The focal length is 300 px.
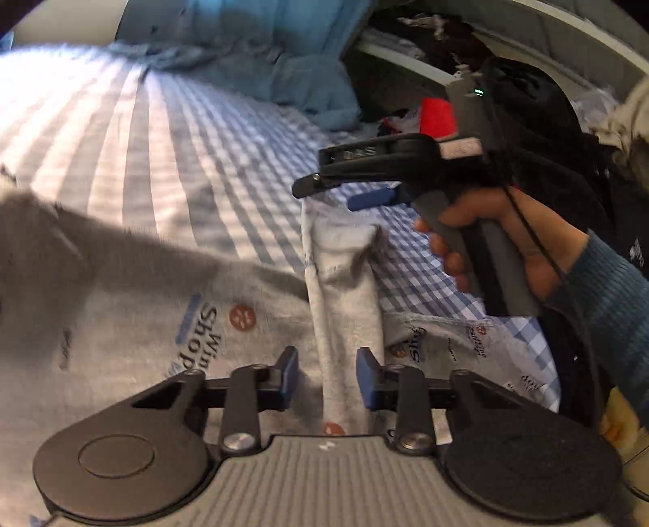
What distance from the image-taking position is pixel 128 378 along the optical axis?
0.114m

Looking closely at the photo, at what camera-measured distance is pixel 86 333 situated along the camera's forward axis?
0.114 meters

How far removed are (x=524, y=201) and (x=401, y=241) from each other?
26.2 centimetres

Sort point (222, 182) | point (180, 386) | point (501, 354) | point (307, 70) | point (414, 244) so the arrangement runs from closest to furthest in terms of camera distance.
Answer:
point (180, 386)
point (222, 182)
point (501, 354)
point (414, 244)
point (307, 70)

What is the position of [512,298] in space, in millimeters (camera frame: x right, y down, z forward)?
(143, 13, 203)

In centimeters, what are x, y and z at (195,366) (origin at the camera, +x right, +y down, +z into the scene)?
(-6.7, 4.3, 13.7)

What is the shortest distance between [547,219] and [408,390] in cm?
18.0

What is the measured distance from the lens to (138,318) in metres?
0.133

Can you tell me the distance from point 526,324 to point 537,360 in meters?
0.072

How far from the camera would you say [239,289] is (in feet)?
0.570

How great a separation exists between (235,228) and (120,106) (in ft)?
1.089

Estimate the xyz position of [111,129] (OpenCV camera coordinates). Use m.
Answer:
(-0.271, -0.189, 0.266)

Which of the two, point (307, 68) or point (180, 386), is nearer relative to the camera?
point (180, 386)

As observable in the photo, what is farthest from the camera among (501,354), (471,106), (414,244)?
(414,244)

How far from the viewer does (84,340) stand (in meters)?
0.112

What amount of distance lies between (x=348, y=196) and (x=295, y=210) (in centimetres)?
15.3

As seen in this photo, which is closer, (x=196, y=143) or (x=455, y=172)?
(x=455, y=172)

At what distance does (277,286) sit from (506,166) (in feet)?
0.590

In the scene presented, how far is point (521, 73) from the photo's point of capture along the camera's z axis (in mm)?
387

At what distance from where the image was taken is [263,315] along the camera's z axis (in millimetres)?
176

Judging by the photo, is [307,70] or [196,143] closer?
[196,143]

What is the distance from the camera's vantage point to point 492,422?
0.203ft

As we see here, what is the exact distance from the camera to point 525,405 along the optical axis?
0.217 ft
